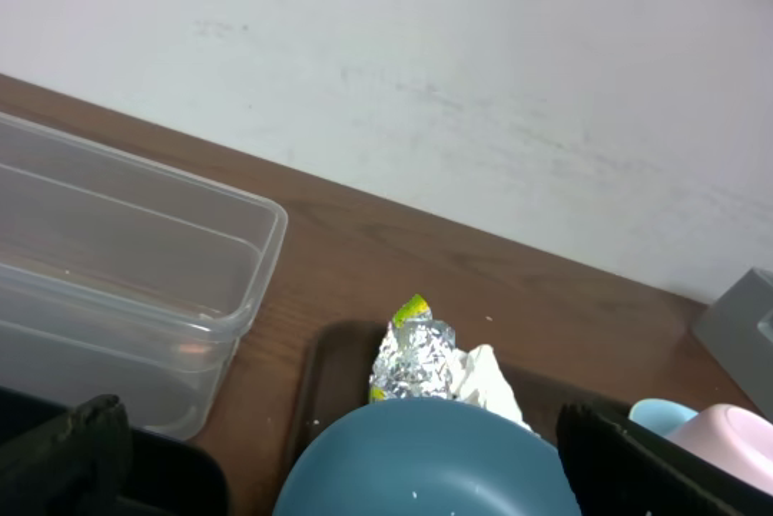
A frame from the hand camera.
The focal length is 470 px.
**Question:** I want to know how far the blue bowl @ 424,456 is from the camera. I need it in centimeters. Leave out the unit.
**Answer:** 27.5

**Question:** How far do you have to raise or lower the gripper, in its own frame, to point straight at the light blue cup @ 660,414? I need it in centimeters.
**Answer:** 17.9 down

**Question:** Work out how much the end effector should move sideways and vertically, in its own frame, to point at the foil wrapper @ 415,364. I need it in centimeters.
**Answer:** 4.9 right and 13.3 down

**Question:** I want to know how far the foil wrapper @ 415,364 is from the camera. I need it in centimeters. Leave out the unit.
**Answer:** 31.9

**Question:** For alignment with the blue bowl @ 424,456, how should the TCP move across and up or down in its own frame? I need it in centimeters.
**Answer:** 4.8 right and 15.4 down

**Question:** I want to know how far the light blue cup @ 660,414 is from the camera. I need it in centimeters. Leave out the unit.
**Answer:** 33.8

